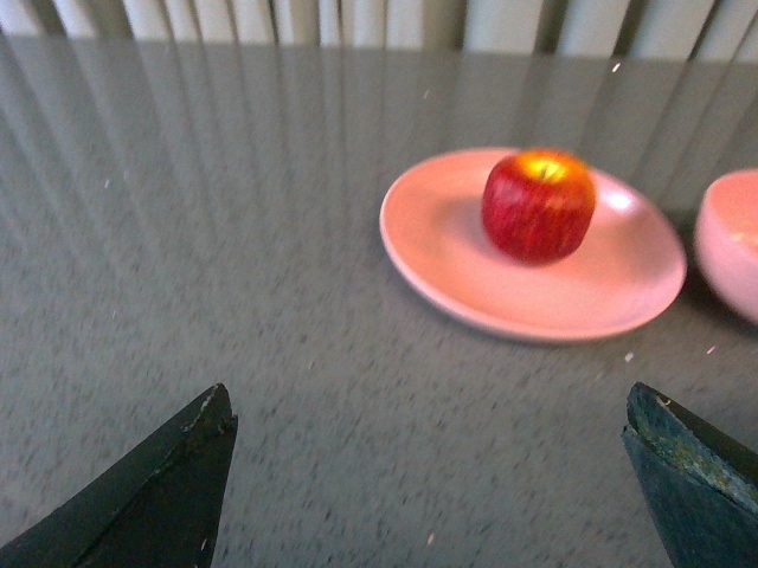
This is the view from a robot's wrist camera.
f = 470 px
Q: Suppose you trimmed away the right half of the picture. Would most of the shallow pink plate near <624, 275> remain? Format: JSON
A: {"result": "no"}
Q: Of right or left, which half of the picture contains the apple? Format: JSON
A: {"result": "right"}
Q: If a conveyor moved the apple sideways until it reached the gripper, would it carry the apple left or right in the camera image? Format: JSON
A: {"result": "left"}
